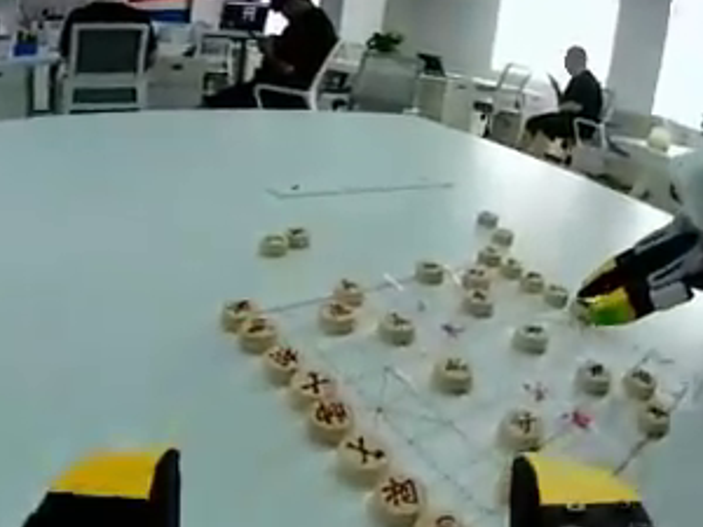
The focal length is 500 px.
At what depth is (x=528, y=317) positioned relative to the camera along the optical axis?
0.408 m

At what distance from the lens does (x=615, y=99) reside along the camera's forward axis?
13.466ft

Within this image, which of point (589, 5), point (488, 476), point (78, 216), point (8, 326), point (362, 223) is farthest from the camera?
point (589, 5)

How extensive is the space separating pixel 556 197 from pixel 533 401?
0.566 m

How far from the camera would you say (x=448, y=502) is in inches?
8.82

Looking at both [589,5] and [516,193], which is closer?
[516,193]

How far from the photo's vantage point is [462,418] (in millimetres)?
285

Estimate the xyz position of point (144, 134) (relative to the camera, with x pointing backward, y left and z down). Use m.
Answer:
(-0.792, 0.363, -0.223)

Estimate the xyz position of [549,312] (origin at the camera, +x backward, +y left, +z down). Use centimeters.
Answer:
(-41.7, -17.7, 4.6)

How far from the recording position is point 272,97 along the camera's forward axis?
8.213ft

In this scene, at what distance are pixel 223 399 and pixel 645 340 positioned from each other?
35.9 centimetres

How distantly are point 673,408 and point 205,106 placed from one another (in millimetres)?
2658

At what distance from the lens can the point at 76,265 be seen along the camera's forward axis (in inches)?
14.64

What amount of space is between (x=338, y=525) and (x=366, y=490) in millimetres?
26

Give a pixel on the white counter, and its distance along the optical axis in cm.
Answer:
(15,308), 30.2 cm

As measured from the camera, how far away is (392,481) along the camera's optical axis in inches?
8.66

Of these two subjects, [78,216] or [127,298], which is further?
[78,216]

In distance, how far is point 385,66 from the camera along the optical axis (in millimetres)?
3097
